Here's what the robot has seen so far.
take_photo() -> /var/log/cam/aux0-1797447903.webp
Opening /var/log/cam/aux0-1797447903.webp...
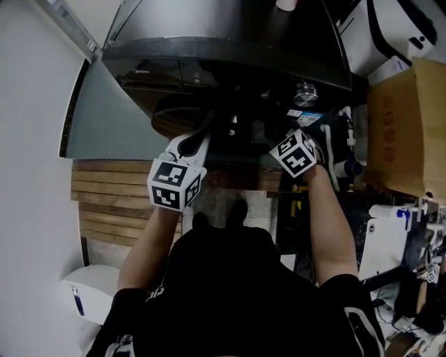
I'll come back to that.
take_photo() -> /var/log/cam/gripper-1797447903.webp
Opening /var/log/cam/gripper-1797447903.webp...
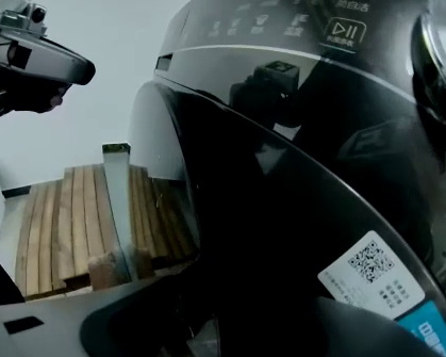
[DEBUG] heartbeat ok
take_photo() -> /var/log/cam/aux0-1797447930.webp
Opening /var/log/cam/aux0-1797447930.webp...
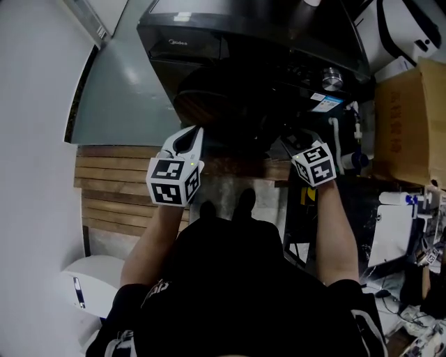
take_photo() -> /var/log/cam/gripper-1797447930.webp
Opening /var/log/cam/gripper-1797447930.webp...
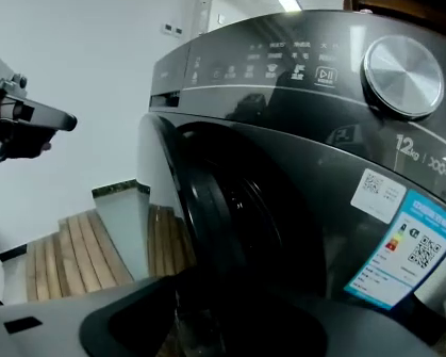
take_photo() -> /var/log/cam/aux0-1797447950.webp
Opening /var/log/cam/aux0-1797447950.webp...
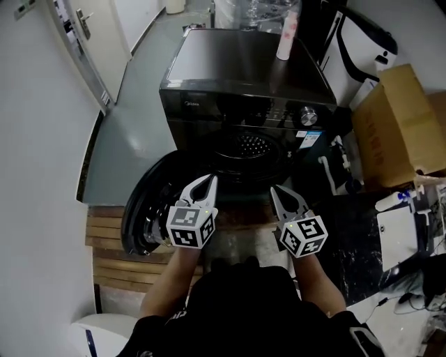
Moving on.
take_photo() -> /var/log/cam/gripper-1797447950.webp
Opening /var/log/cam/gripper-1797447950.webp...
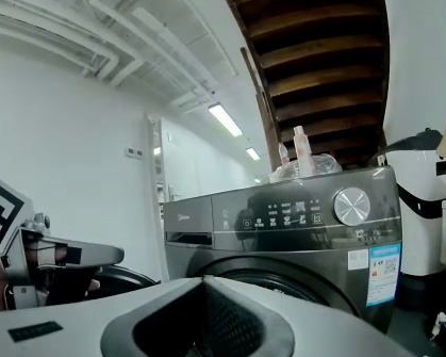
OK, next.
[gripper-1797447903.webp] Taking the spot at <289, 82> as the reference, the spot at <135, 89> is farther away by 101.6 centimeters.
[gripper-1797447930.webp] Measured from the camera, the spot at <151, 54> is 111.5 centimeters away.
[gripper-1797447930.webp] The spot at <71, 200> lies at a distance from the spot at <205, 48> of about 145.9 centimeters.
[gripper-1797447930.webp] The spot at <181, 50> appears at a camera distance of 25.6 centimeters.
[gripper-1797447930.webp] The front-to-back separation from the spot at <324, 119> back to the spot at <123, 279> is 51.7 centimeters.
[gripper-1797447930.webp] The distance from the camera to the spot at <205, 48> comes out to 21.0 centimeters.
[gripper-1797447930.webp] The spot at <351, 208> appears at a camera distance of 12.0 centimeters.
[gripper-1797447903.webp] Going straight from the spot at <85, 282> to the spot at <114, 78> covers 131.7 centimeters.
